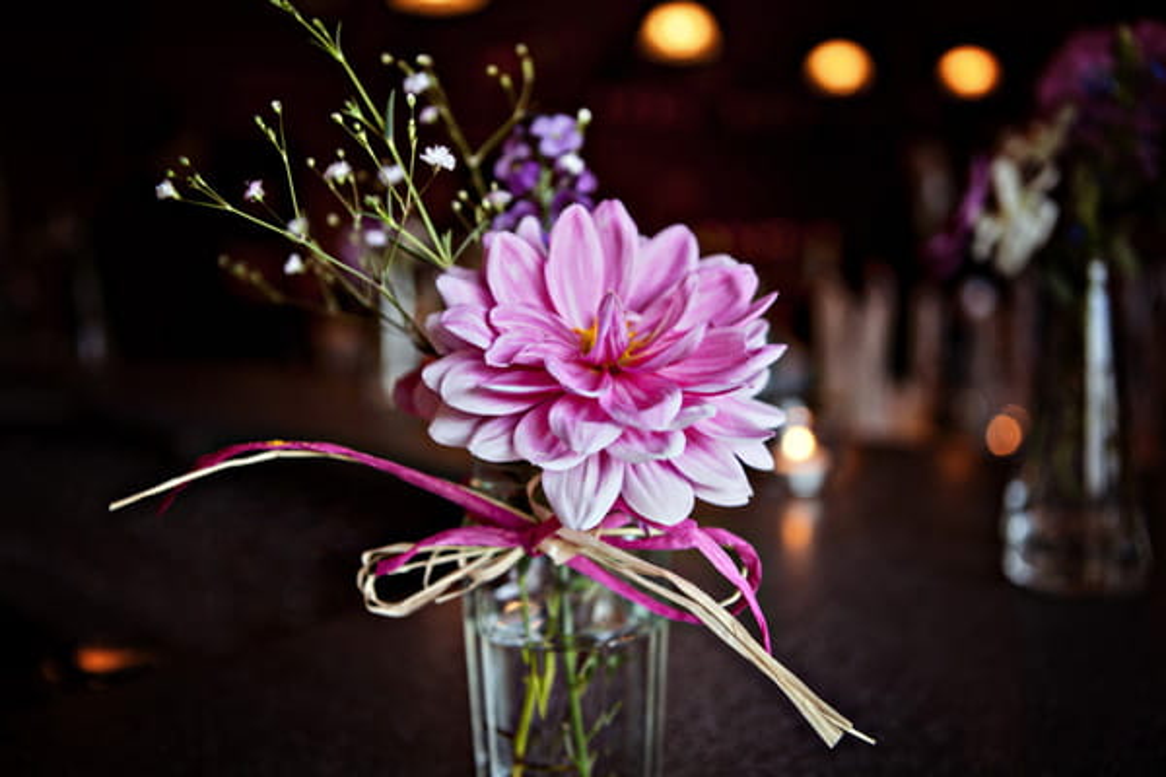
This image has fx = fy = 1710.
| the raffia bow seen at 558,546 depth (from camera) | 56.1cm |
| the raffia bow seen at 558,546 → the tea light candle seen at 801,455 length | 55.3cm |
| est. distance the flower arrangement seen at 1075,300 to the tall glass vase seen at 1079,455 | 7.8cm |
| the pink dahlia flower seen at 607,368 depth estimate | 54.3cm |
